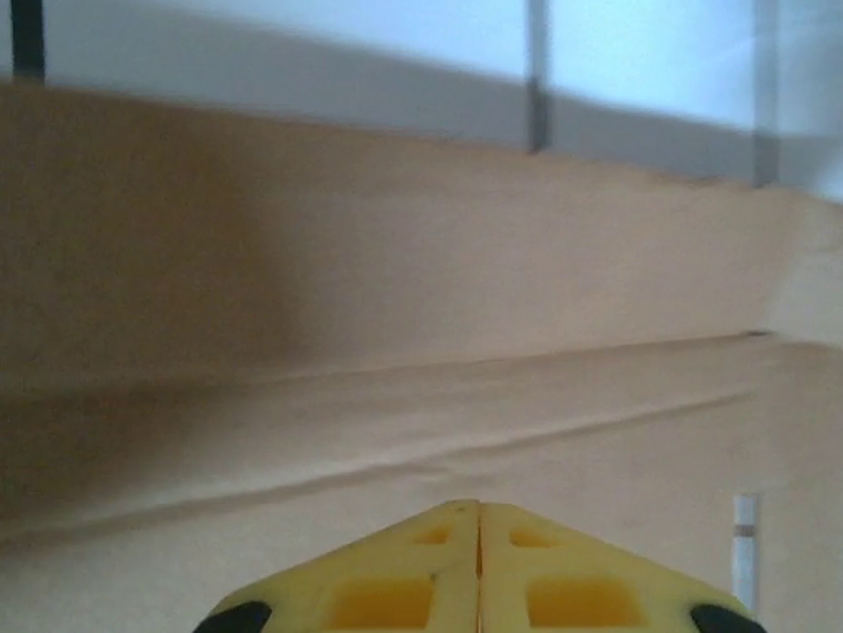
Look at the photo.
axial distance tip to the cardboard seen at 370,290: 4.3 cm
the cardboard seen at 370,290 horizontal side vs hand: left
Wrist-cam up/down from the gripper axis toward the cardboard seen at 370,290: up
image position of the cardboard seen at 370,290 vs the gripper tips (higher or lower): higher
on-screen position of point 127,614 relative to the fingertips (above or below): below
